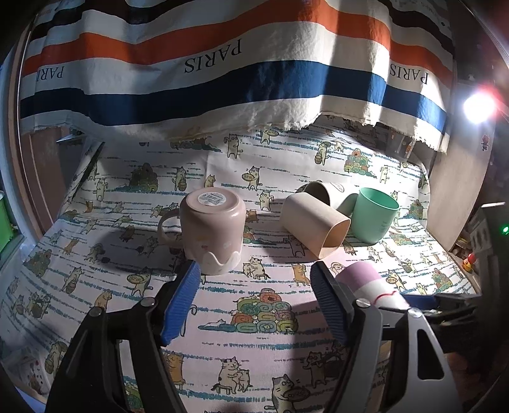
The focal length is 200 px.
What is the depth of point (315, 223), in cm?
27.6
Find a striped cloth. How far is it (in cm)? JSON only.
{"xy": [136, 69], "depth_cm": 24.9}
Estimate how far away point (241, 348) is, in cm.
16.5
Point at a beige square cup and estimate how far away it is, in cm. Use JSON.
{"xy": [311, 221], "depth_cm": 28.2}
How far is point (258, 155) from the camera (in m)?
0.397
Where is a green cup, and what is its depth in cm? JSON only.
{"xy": [375, 210], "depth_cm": 29.8}
